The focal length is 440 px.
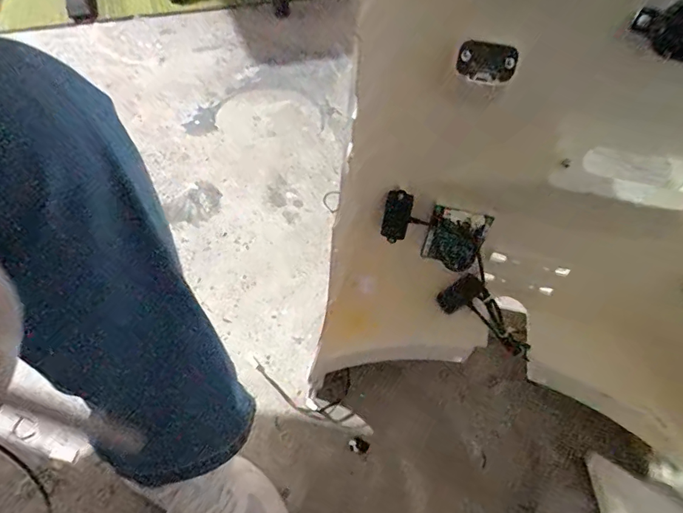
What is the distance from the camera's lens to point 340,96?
3.466ft

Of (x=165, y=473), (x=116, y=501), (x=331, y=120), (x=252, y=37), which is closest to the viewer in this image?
(x=165, y=473)

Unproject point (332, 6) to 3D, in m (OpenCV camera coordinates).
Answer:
(-0.025, -0.677, 1.194)

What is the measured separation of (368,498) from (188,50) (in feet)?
3.758

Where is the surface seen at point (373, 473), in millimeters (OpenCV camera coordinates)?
(43, 294, 598)

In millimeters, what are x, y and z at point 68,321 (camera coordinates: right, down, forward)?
(-215, 51, 346)

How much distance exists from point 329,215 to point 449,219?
15.80 inches

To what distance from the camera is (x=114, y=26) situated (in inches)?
48.73

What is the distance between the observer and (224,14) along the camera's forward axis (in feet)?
4.093

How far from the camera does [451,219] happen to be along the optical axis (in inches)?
18.59

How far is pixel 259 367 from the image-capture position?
0.670 m

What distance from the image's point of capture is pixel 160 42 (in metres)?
1.175

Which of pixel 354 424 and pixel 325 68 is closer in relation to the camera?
pixel 354 424

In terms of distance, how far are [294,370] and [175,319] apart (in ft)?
1.107

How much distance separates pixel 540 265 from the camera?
1.738 feet

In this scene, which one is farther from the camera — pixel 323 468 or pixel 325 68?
pixel 325 68

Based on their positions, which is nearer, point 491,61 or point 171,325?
point 491,61

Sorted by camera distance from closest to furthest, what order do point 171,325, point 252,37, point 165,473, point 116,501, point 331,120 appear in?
point 171,325
point 165,473
point 116,501
point 331,120
point 252,37

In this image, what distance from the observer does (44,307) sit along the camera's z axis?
1.114 feet

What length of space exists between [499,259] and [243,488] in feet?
1.338

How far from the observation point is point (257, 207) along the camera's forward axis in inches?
34.15

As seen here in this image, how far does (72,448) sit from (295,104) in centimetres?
81.8

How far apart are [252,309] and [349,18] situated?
81.1 centimetres
